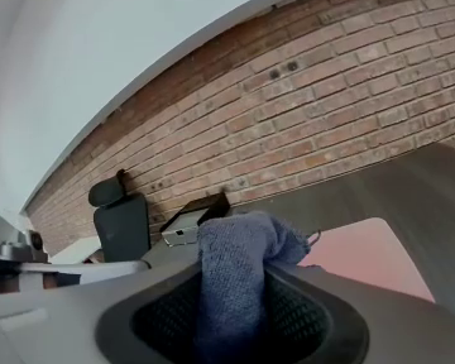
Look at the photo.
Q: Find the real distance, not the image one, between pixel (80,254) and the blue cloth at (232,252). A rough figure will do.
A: 1584 mm
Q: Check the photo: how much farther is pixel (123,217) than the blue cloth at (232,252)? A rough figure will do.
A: 903 mm
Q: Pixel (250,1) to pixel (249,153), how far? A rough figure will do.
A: 543 mm
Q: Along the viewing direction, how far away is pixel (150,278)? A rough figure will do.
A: 78 mm
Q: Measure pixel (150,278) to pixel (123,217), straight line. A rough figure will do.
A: 1081 mm
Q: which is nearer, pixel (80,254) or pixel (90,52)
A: pixel (90,52)
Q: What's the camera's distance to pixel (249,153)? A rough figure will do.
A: 758 mm
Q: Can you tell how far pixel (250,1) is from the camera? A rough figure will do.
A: 441 mm
